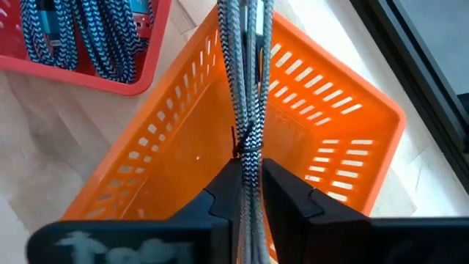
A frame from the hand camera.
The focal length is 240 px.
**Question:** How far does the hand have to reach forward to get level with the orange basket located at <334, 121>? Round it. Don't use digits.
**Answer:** two inches

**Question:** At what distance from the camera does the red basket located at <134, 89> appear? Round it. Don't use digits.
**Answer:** four inches

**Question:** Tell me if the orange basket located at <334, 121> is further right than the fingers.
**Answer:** yes

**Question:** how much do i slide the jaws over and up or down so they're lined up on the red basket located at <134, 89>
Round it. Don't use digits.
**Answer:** two inches to the left / two inches up

